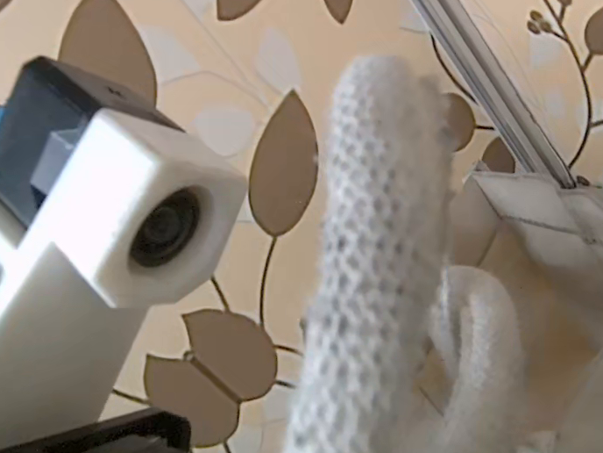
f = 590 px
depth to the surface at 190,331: 662 millimetres
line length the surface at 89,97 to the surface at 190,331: 555 millimetres
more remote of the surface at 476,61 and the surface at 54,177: the surface at 476,61
